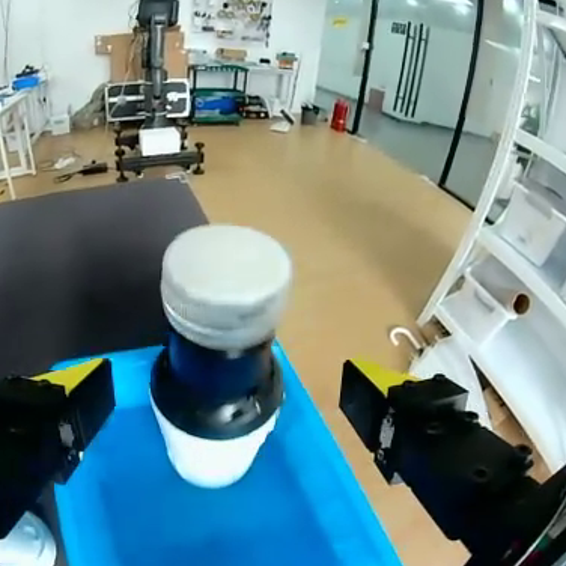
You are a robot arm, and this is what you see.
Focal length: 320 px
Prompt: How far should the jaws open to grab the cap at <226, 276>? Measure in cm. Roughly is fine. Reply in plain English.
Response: The real width of the cap at <226, 276> is roughly 4cm.

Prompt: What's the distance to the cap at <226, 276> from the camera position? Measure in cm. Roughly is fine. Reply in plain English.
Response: From where the picture was taken, the cap at <226, 276> is about 9cm away.

